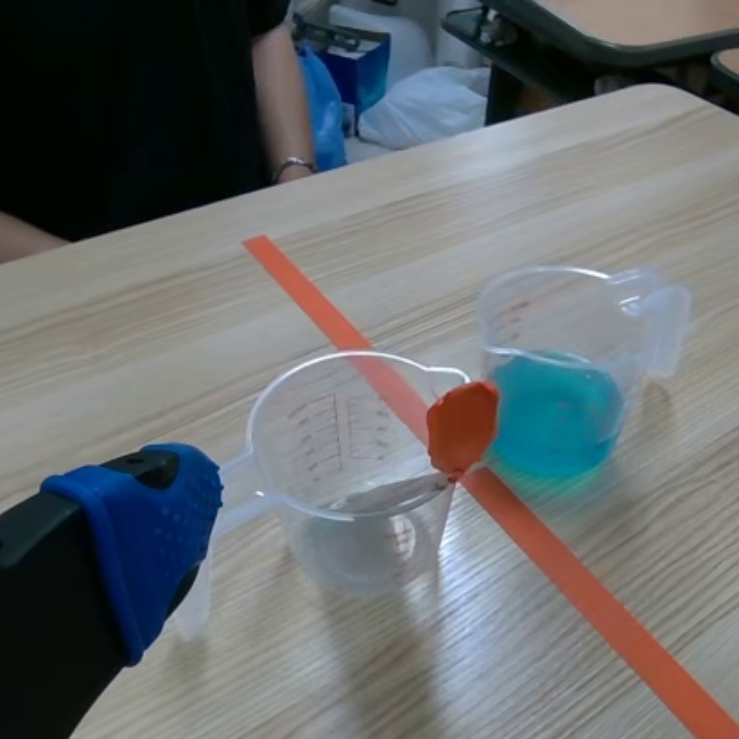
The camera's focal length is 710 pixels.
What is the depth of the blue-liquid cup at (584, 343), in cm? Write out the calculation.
True span ≈ 11.0 cm
Edge pixels: (584, 269), (584, 470)
Span in pixels = 470 − 269 = 201 px
Distance = focal length × true span / span in pixels = 710 × 11.0 / 201 = 38.9 cm
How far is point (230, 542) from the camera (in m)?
0.358
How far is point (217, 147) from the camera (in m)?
0.714
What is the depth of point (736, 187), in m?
0.636
